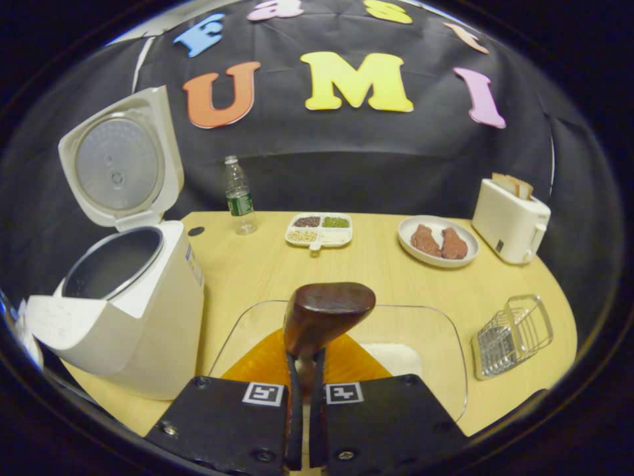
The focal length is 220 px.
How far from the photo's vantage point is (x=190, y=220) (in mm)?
682

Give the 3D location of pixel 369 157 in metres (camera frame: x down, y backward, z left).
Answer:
(-0.294, -0.633, -0.174)

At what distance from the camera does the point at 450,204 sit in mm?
663

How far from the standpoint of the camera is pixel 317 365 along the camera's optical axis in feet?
0.28

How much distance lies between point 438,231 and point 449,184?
0.934ft

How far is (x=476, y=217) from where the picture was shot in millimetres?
488

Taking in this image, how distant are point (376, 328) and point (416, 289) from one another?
11.9 cm

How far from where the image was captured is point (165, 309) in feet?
0.53

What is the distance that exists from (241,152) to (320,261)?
531 millimetres

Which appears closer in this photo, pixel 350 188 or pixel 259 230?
pixel 259 230

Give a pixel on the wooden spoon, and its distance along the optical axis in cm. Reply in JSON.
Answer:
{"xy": [327, 315], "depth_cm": 6.8}

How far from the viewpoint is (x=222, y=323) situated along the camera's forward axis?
287 mm

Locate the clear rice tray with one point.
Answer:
(438, 330)

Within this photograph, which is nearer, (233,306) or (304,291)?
(304,291)

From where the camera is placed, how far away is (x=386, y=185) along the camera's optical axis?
0.67m

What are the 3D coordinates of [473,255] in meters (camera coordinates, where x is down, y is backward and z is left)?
(0.040, -0.373, -0.345)

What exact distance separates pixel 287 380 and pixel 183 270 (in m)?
0.22

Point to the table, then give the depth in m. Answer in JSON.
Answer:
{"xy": [378, 271], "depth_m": 0.391}

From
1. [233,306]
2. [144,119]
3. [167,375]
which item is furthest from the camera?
[233,306]

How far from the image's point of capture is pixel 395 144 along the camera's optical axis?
1.964 feet
